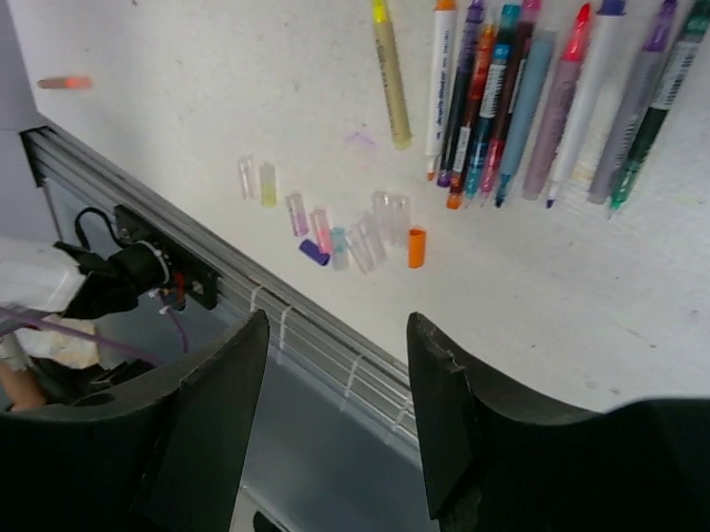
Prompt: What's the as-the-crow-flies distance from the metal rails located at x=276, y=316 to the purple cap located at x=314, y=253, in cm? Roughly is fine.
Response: 14 cm.

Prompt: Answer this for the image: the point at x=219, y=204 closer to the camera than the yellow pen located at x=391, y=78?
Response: No.

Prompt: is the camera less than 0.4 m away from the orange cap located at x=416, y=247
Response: Yes.

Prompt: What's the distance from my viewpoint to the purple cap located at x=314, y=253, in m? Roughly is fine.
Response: 0.41 m.

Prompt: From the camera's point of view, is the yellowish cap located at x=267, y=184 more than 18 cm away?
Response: Yes.

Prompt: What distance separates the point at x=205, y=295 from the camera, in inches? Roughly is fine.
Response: 23 in.

